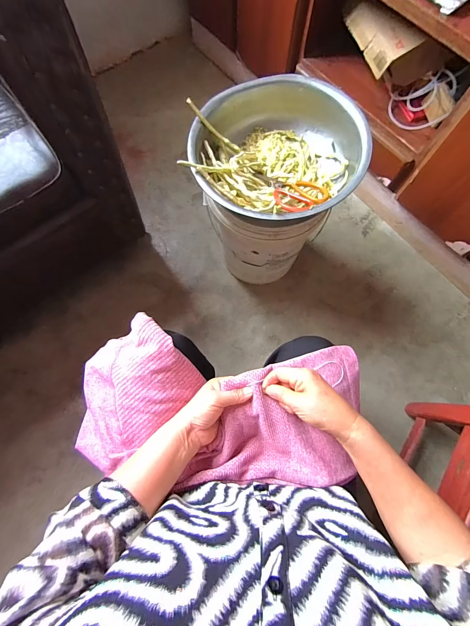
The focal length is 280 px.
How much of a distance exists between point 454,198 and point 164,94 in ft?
3.593

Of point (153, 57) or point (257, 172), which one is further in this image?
point (153, 57)

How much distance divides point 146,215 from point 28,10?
2.067ft

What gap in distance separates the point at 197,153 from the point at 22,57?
0.282m

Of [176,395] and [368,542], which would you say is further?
[176,395]

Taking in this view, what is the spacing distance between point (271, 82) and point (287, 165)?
17.2 centimetres

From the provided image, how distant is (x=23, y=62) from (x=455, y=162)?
0.863 m

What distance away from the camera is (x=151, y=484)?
0.347m

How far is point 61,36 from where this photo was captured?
39.1cm

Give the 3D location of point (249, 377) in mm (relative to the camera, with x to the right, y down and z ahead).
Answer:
(21, 94, 403)

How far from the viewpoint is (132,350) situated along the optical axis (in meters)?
0.418

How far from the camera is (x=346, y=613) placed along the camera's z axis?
21.1 centimetres

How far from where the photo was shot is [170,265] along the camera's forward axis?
36.14 inches

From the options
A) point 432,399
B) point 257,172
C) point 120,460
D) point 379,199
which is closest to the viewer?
point 120,460

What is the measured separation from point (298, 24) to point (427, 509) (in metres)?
1.117

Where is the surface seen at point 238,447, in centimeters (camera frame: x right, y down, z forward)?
(0.5, 19.8, 41.0)

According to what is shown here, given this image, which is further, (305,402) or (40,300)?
(40,300)

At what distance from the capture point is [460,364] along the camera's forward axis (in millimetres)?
833

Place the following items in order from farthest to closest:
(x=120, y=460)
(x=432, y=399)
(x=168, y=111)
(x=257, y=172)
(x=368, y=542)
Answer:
(x=168, y=111) > (x=432, y=399) > (x=257, y=172) > (x=120, y=460) > (x=368, y=542)

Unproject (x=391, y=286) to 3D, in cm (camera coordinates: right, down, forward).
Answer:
(50.7, -8.5, 89.8)

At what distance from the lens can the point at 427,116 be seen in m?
0.744

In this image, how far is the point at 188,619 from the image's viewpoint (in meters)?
0.201

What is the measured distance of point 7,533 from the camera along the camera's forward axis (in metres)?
0.710
